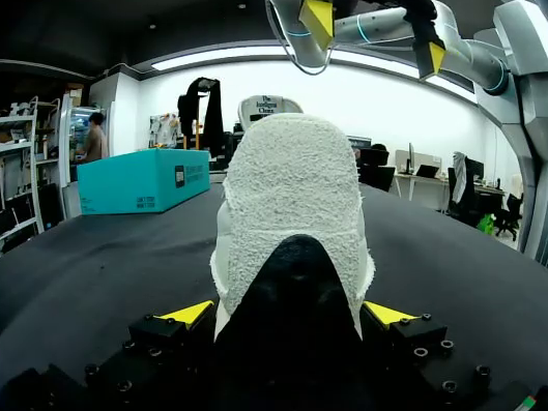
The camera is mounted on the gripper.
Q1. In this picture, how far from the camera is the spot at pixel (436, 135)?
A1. Estimated at 2923 millimetres.

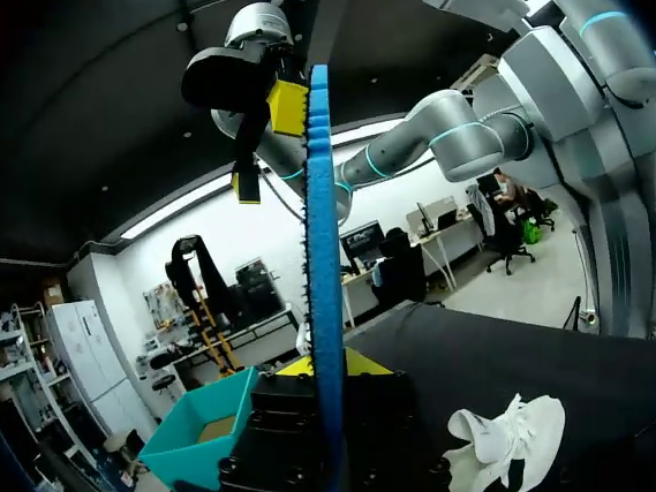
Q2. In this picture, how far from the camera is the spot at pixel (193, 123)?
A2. Estimated at 2443 millimetres.

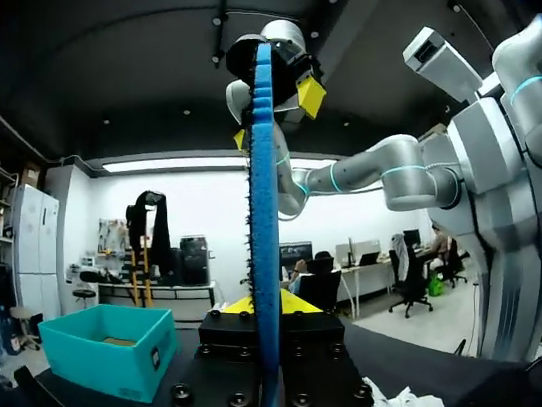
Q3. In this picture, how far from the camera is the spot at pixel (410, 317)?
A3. Estimated at 2018 millimetres.

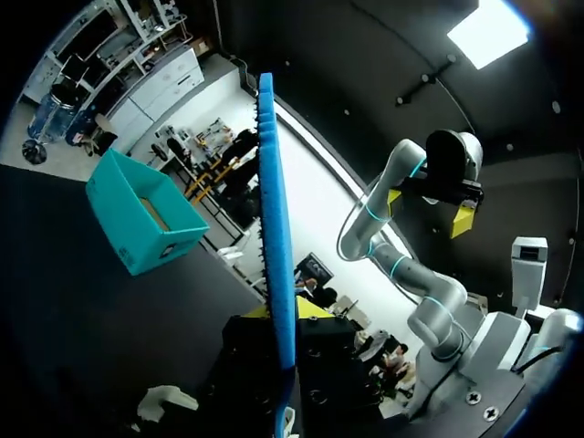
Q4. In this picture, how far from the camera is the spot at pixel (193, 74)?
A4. Estimated at 2054 millimetres.

